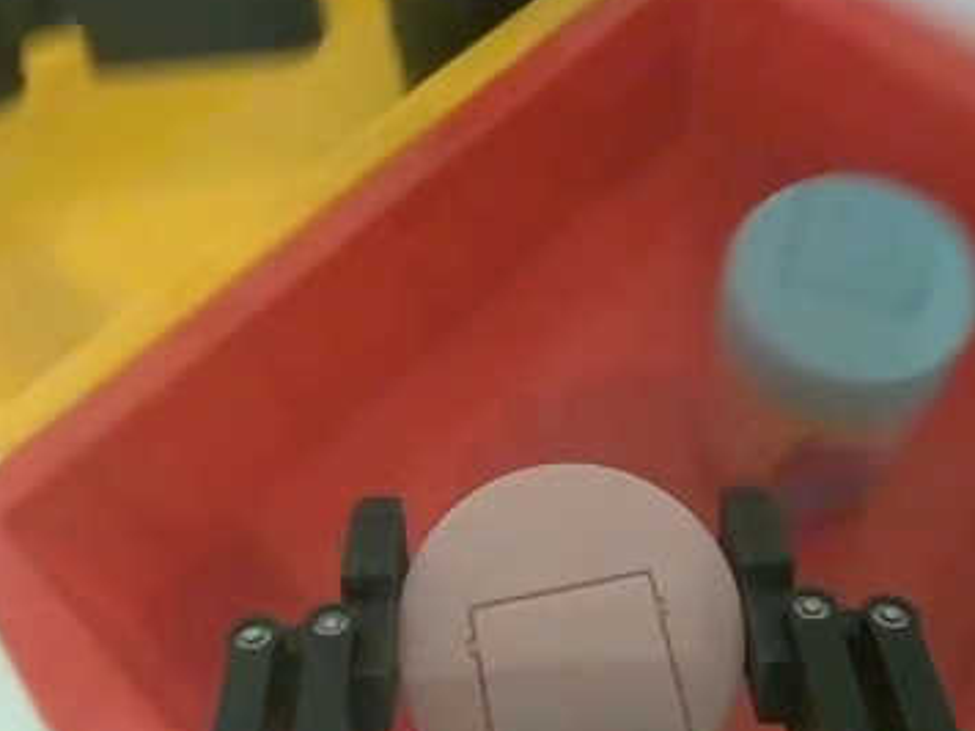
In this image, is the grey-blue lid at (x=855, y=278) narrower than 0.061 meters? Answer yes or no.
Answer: yes
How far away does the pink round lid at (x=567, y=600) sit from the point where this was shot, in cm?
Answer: Somewhere near 14.0 centimeters.
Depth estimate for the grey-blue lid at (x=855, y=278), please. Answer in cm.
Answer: It's 21.3 centimeters away.
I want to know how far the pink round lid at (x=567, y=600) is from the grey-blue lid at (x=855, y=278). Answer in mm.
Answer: About 105 millimeters.
